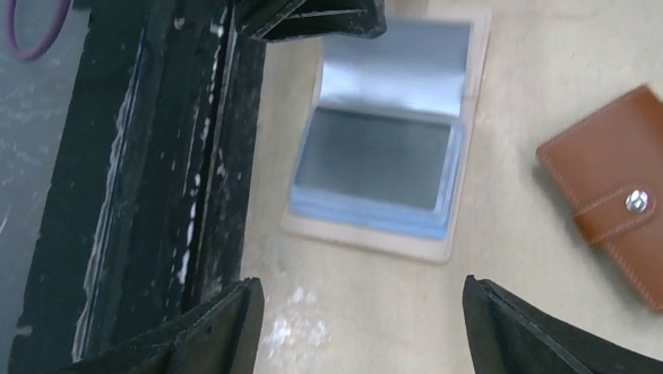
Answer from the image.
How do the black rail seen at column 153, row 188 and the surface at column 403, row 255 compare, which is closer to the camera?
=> surface at column 403, row 255
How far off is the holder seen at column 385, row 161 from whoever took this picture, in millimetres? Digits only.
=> 296
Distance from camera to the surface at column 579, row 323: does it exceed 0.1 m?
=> Yes.
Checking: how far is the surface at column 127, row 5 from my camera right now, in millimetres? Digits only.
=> 378
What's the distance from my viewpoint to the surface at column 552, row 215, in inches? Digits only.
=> 10.6
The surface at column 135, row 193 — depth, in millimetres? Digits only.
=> 337
